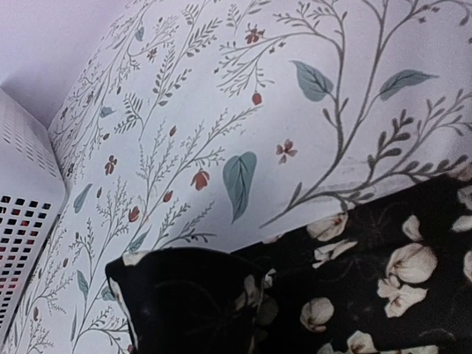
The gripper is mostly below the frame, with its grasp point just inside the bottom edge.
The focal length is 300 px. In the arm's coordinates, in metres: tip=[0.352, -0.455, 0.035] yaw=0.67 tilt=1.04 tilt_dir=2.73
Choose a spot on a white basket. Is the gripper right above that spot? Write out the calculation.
White basket: pixel (9, 192)
Going straight down, the gripper lands at: (242, 343)
Error right in the picture ≈ -0.167 m
Error up in the picture ≈ 0.098 m
Picture right, in the arm's axes = (cos(yaw), sin(yaw)) = (cos(0.67), sin(0.67)) = (0.784, 0.621)
Picture up, in the arm's axes = (-sin(yaw), cos(yaw)) = (-0.621, 0.784)
Move = error right × picture right + error up × picture up = -0.167 × (0.784, 0.621) + 0.098 × (-0.621, 0.784) = (-0.192, -0.027) m
Target = tip + move = (0.352, -0.455) + (-0.192, -0.027) = (0.160, -0.482) m
Distance to move = √((-0.192)² + (-0.027)²) = 0.194 m
Lined up (within 0.02 m)? 0.194 ≥ 0.02, so no
